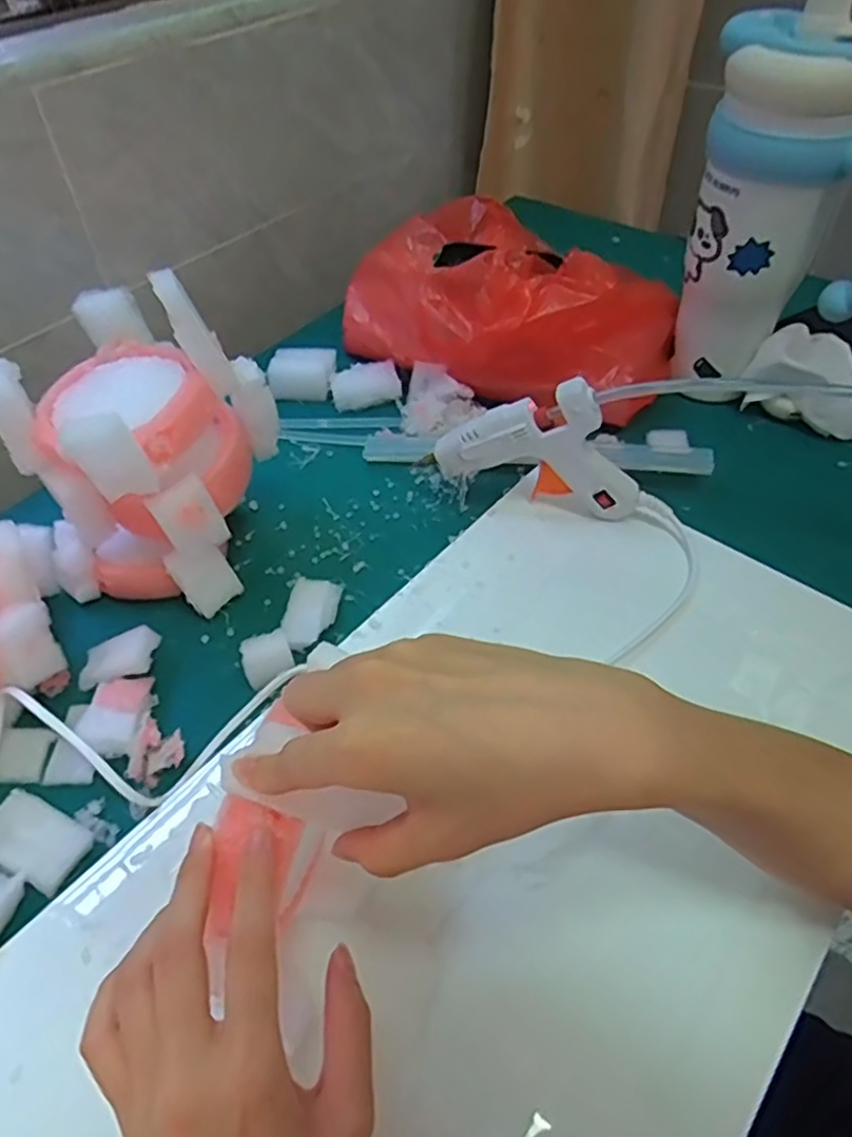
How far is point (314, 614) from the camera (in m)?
0.453
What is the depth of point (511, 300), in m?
0.547
